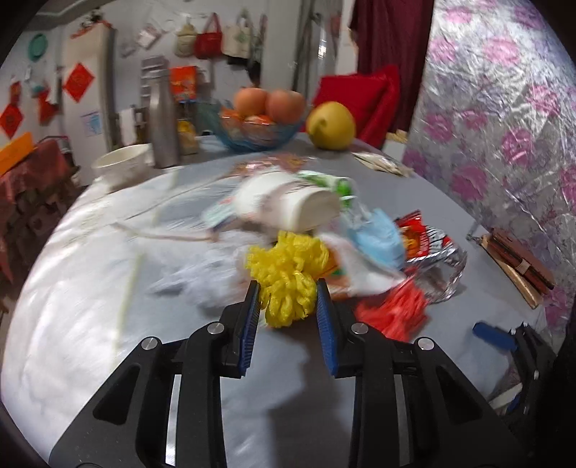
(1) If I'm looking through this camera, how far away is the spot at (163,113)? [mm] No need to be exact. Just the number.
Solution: 343
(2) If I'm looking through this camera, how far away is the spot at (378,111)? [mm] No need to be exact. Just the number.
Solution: 764
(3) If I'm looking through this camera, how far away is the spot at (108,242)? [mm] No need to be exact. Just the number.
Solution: 214
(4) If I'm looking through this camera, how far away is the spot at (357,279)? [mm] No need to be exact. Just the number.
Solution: 148
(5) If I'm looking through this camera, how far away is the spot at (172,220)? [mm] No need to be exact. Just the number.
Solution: 258
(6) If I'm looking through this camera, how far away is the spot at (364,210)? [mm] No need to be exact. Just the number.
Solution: 227
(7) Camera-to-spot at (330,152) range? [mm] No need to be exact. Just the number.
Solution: 542
